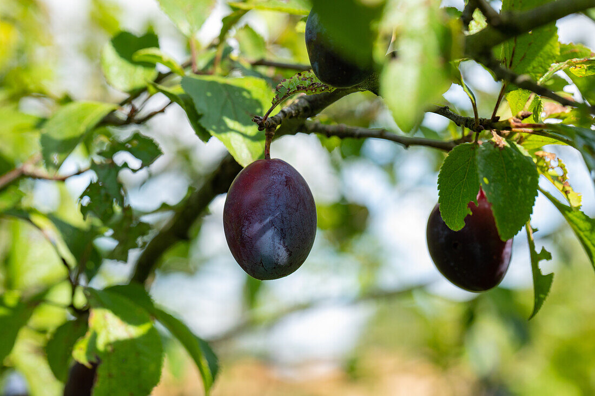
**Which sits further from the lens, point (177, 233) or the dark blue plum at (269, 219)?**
Point (177, 233) is further away.

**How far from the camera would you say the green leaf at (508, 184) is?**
I'd say 219 mm.

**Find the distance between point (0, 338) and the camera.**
It's roughly 309 mm from the lens.

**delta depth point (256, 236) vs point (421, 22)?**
Around 64 mm, I think.

